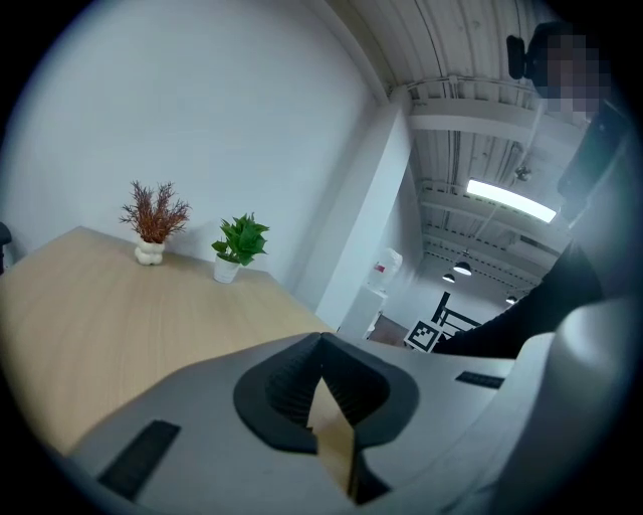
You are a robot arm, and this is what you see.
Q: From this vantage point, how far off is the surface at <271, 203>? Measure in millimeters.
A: It's 1071 mm away.
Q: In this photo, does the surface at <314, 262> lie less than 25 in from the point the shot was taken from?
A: No
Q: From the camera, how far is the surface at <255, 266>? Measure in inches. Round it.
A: The camera is 45 in from the surface at <255, 266>.
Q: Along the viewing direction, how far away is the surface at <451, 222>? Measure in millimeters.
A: That's 4142 mm.
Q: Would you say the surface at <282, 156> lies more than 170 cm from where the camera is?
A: No
